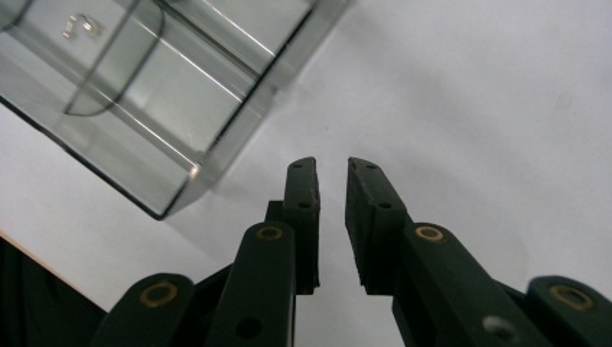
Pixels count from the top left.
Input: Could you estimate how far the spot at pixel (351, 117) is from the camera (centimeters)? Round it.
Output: 14 centimeters, roughly.
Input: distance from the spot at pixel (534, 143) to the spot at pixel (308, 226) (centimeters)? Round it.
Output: About 13 centimeters apart.
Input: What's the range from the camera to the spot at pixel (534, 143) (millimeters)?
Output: About 142 millimeters.
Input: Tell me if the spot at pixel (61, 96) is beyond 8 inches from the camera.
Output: No
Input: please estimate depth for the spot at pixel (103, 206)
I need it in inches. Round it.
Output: That's 6 inches.
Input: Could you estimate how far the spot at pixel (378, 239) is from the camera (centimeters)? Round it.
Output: 7 centimeters.
